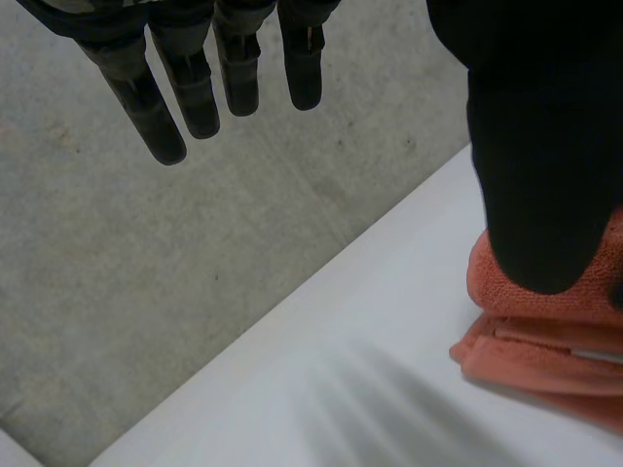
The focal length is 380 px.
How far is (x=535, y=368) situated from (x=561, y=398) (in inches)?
0.73

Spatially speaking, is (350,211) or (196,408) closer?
(196,408)

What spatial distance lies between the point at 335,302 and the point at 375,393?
201 millimetres

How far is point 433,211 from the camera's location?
1.812 ft

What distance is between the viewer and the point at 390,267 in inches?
19.14

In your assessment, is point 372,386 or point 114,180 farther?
point 114,180

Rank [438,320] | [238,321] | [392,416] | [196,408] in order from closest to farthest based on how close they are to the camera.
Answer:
[392,416], [438,320], [196,408], [238,321]

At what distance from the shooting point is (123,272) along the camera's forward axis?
22.80 inches

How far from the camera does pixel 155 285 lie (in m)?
0.59

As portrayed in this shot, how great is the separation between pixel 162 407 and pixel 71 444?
0.463ft

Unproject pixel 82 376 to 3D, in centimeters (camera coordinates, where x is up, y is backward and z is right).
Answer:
(-21.0, -57.0, -34.6)

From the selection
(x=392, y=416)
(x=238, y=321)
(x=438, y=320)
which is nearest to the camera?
(x=392, y=416)

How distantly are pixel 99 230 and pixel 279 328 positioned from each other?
1.003ft

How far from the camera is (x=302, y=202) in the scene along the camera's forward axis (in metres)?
0.66

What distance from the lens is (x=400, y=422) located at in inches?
10.46

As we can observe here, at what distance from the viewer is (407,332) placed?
13.68 inches

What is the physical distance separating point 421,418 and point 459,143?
61.1 centimetres

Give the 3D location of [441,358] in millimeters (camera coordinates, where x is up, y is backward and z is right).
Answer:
(-94, -292, 99)

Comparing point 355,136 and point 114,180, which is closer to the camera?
point 114,180

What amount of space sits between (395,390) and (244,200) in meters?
0.41

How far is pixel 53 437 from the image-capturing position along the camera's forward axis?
56.2 centimetres

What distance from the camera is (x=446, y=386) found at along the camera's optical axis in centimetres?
26.5

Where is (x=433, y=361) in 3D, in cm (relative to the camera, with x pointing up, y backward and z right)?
(-9.7, -29.5, 9.4)
